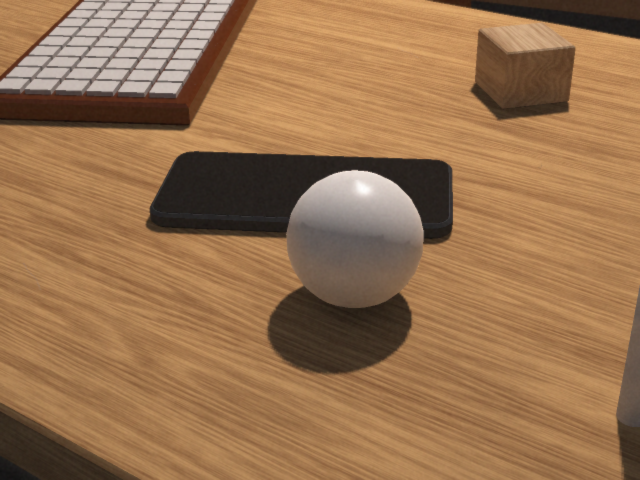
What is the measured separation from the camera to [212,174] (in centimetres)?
50.0

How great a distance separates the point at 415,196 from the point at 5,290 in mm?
196

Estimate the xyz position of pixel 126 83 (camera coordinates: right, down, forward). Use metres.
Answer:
(-0.116, -0.094, 0.585)

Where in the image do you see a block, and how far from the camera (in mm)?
[524,65], 573 mm

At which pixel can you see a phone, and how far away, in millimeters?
[279, 185], 488 millimeters

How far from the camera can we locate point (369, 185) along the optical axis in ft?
1.263

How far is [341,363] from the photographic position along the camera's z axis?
0.378 metres

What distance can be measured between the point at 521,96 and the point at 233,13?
234 millimetres

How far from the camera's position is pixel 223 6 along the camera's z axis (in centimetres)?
71.0

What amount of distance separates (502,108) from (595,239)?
0.499ft

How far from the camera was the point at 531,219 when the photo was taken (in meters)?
0.472

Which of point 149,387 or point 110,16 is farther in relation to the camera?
point 110,16

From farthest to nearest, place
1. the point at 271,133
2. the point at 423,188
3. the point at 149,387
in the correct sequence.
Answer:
the point at 271,133 > the point at 423,188 > the point at 149,387

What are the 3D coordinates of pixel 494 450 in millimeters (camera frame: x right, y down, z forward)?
(60, 73, 336)

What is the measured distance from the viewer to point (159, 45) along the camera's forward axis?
64.1 cm

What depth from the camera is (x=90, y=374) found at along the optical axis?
1.231 feet

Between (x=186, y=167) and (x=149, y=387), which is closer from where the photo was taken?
(x=149, y=387)

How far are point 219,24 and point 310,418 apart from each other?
403 mm

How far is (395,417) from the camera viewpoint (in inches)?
13.83
